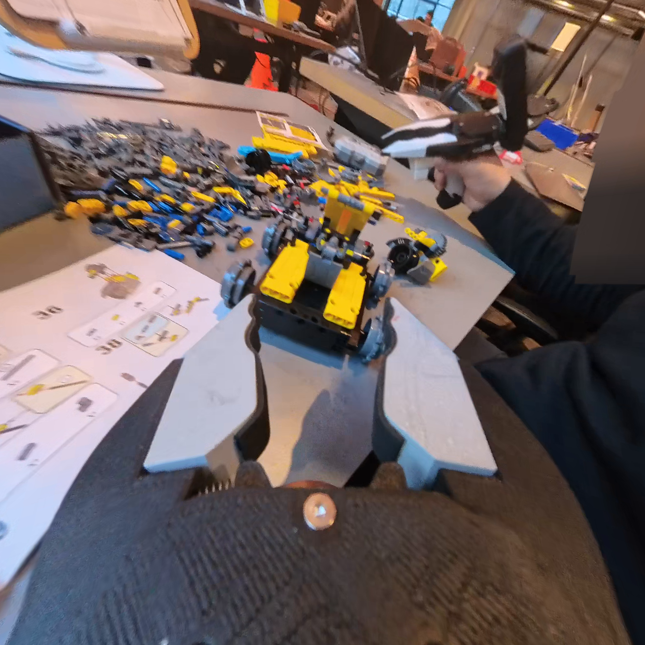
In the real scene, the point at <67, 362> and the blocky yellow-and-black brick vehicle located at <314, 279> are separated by 6.1 inches, point to point.
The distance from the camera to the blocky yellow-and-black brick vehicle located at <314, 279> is 7.9 inches.
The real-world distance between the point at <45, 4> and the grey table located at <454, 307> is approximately 22.1 inches.
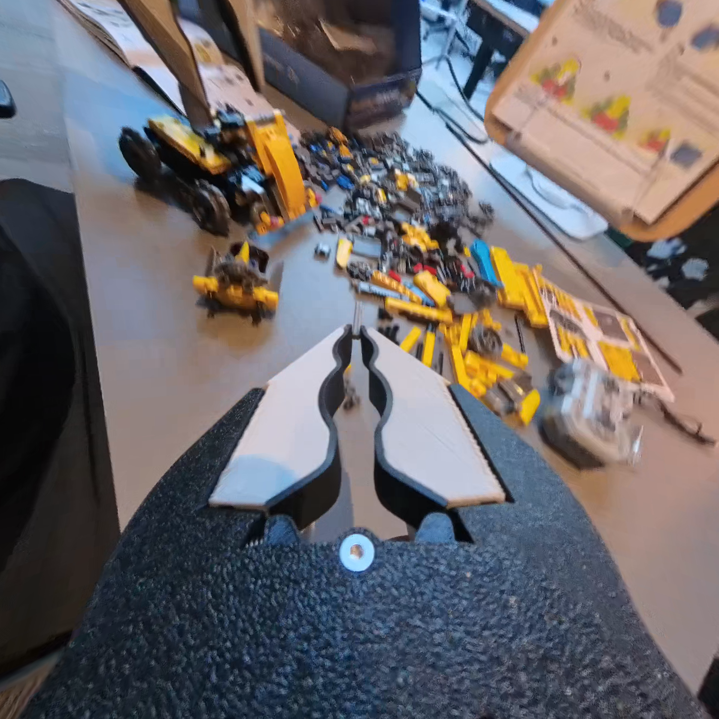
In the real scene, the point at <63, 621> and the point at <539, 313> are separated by 18.7 inches, point to point.
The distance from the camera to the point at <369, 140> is 17.3 inches.
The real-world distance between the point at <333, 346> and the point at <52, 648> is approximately 11.0 inches.
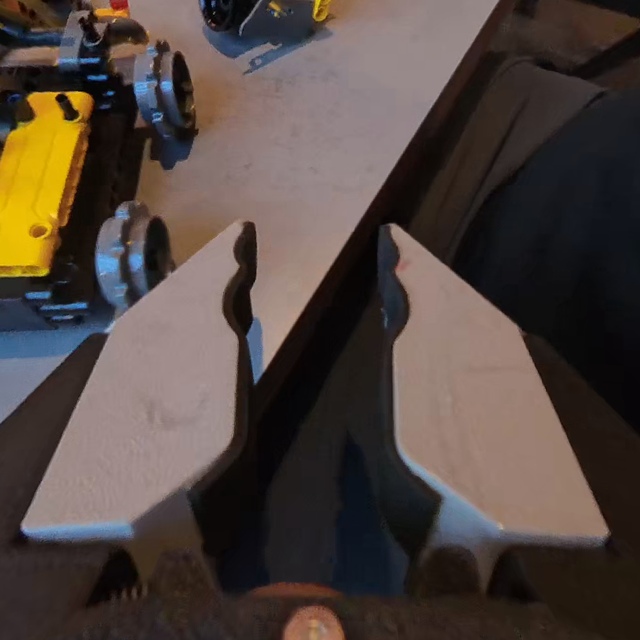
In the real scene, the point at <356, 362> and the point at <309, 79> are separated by 5.4 inches, point to point.
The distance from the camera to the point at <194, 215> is 8.2 inches.
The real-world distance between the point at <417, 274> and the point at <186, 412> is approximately 2.2 inches.
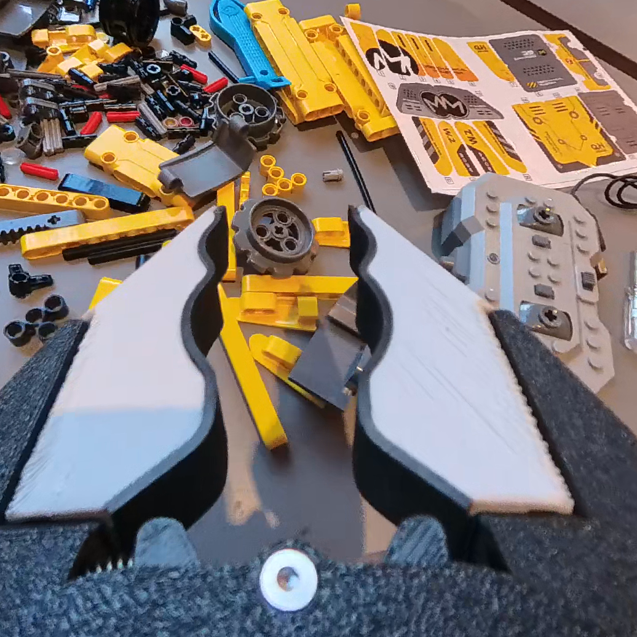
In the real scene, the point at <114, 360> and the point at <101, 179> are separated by 6.6 inches, point to point.
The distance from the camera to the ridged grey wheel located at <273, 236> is 8.2 inches.
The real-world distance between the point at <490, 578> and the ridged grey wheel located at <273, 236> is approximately 6.6 inches.
